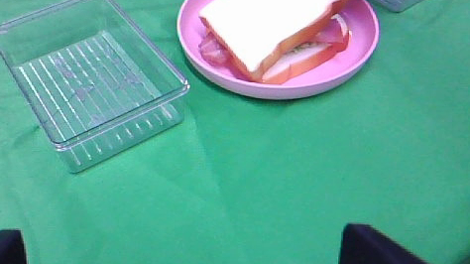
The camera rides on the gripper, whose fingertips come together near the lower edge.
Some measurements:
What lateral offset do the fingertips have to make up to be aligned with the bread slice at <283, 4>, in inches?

right: 4.2 inches

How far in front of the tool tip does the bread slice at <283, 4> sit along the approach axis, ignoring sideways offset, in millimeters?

around 395 millimeters

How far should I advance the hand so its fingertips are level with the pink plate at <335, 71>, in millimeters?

around 388 millimeters

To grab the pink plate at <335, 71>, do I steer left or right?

right

